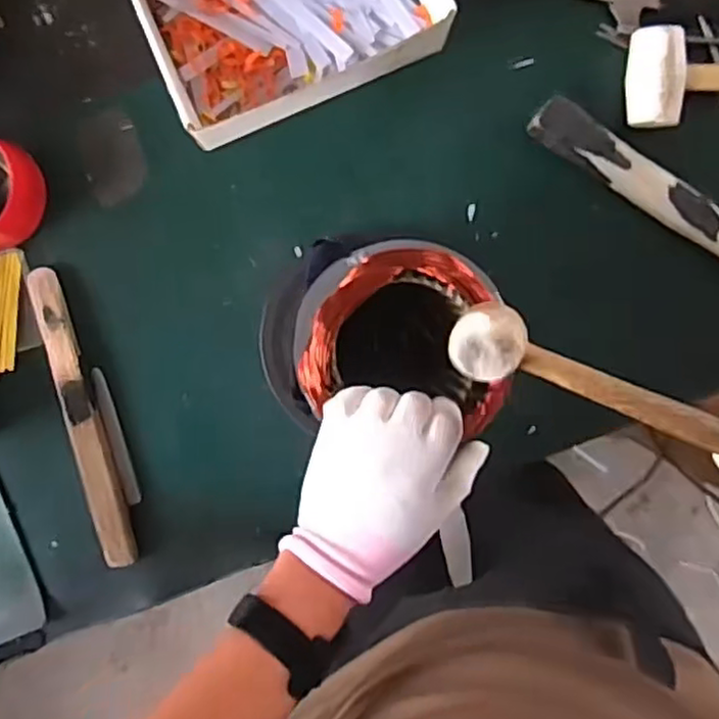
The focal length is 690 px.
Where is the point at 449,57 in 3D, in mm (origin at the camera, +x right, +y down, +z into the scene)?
(81, -273, 615)

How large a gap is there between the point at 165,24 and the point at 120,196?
16.4 centimetres

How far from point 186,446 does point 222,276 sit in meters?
0.165

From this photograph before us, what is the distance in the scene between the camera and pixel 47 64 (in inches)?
24.42

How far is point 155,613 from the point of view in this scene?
142.2cm

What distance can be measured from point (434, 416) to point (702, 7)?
1.533ft

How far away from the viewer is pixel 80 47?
62.7 cm

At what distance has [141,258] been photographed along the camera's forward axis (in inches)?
25.36

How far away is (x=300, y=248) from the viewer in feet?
2.096

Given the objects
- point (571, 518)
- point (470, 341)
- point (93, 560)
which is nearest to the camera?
point (470, 341)

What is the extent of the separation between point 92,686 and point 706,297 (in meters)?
1.360

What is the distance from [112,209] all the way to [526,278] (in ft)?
1.302

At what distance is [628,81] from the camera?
24.43 inches

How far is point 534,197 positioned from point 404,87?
157mm

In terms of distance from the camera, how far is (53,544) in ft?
2.158

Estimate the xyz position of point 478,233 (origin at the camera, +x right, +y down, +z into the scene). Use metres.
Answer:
(0.109, -0.118, 0.648)

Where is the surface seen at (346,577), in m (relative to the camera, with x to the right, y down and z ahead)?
(-0.010, 0.142, 0.470)

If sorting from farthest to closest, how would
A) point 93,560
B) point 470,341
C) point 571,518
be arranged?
point 571,518, point 93,560, point 470,341

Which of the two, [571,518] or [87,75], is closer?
[87,75]

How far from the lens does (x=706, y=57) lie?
63.5 centimetres

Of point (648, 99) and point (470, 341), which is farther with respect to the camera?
point (648, 99)

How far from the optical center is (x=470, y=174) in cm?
64.1
